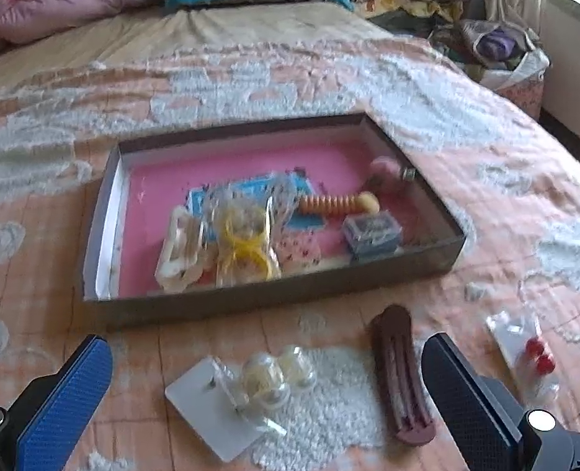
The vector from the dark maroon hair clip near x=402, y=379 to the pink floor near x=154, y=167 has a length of 13.3 in.
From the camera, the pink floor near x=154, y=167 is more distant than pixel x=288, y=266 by 4.4 in.
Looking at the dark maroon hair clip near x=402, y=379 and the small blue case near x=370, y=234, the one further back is the small blue case.
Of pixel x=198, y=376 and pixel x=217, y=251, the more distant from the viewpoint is pixel x=217, y=251.
